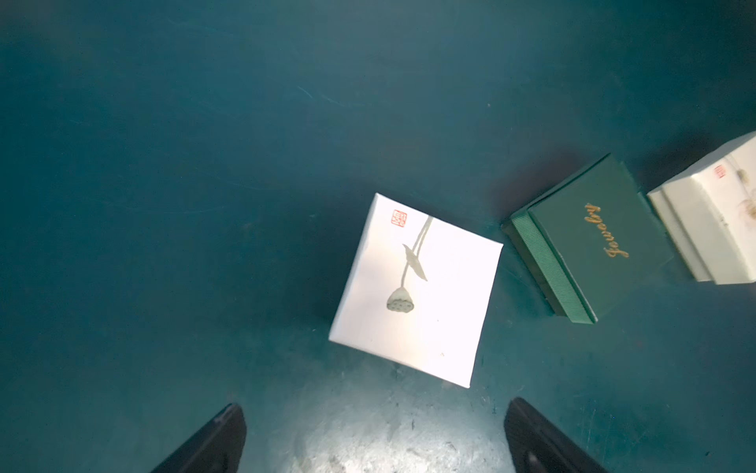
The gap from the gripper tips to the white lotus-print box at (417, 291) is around 75 mm.
